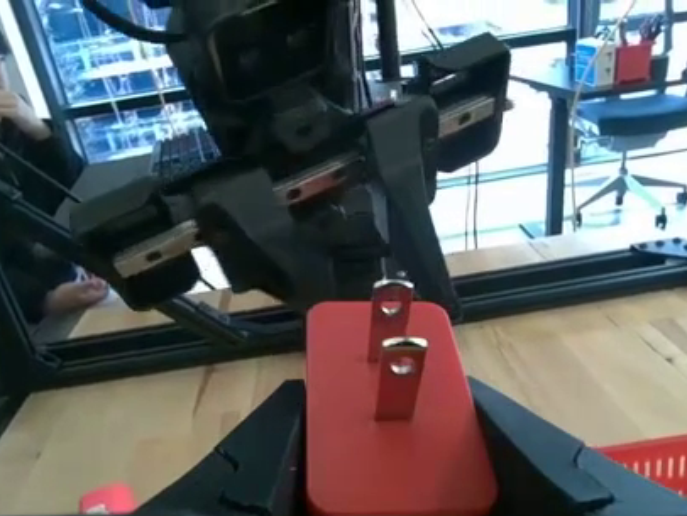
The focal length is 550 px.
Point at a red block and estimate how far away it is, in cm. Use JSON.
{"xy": [400, 471], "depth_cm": 7.9}
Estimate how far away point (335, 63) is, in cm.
21.4
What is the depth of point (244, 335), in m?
0.577
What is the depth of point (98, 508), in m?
0.370
